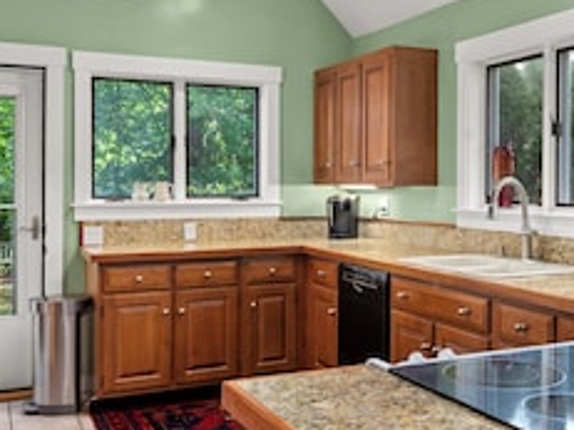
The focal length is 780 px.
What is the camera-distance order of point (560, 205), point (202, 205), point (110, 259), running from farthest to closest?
point (202, 205) → point (110, 259) → point (560, 205)

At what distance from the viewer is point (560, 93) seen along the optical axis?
385 centimetres

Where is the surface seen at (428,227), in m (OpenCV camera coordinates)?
(0.91, 0.08, 4.82)

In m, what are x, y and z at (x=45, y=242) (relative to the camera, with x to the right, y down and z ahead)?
(-1.47, 0.17, 5.06)

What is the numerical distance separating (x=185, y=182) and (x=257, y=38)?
1136 millimetres

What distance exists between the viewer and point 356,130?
5081mm

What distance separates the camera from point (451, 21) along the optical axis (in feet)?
15.1

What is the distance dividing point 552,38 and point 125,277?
2.69 m

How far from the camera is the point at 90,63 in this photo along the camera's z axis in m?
5.14

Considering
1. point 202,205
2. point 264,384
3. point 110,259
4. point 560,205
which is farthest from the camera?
point 202,205

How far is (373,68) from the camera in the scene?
4.87 metres

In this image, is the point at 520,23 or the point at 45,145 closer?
the point at 520,23

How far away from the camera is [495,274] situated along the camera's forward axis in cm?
328

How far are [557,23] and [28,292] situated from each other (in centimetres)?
356

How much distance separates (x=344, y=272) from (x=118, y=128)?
194 centimetres

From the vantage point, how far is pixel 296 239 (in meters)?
5.45

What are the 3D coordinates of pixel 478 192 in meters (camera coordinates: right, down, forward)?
(1.13, -0.13, 4.43)

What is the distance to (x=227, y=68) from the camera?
546 cm

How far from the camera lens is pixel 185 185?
5.45m

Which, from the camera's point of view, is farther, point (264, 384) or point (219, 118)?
point (219, 118)

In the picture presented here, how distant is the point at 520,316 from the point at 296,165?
118 inches

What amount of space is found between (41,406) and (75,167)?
4.83 ft
